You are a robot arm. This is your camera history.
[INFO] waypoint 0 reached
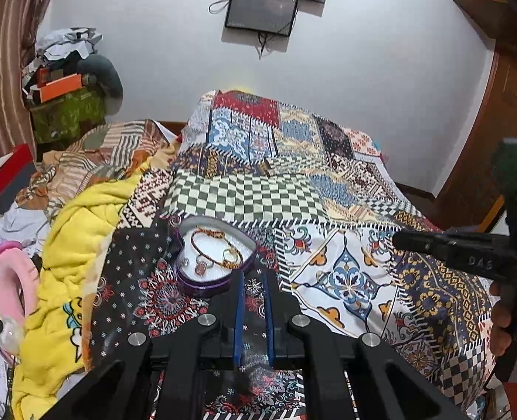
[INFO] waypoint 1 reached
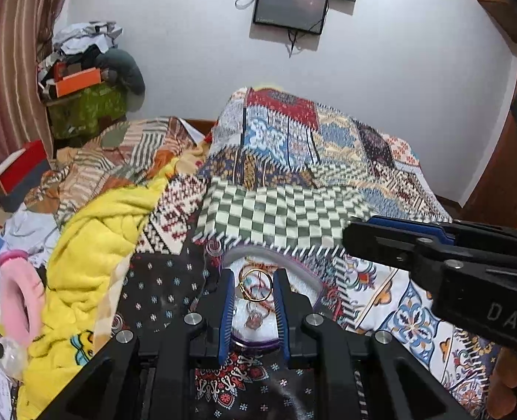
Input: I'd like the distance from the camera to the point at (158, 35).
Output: 103.0 cm
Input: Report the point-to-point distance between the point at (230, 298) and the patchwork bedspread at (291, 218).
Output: 21.0 cm
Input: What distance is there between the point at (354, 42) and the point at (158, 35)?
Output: 122.8 cm
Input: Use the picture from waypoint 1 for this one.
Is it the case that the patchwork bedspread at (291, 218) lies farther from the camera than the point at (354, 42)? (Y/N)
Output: N
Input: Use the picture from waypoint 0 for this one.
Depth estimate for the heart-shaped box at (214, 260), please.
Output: 25.0 cm
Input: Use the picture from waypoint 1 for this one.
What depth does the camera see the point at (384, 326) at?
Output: 20.0 cm
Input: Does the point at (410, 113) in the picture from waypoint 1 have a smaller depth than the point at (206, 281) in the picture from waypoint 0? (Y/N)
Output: N
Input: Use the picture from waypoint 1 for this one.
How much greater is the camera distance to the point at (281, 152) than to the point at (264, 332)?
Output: 38.4 cm
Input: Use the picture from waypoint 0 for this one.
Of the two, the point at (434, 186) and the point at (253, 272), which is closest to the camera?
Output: the point at (253, 272)
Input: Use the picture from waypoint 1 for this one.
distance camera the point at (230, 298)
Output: 9.3 cm
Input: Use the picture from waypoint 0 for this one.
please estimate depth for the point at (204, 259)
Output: 24.9 cm
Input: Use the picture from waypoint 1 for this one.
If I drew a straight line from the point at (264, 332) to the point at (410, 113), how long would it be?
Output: 175.5 cm
